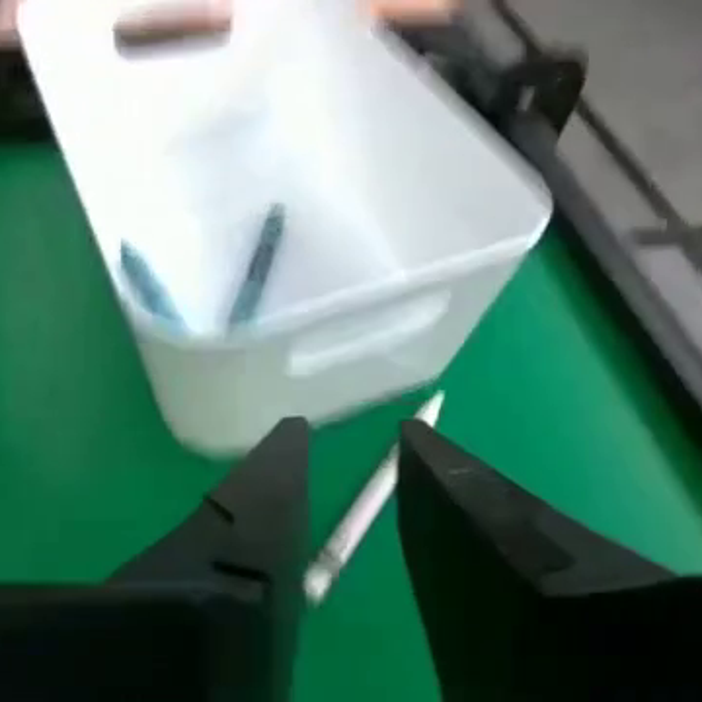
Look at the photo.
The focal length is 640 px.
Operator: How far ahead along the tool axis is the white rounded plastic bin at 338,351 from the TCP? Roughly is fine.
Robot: 9 cm
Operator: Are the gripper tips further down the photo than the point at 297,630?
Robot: No
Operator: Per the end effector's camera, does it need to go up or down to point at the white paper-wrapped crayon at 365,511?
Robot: Down
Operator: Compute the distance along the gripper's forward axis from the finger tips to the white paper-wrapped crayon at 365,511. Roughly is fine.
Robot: 9 cm
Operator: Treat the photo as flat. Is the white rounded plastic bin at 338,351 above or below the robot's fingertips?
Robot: Above
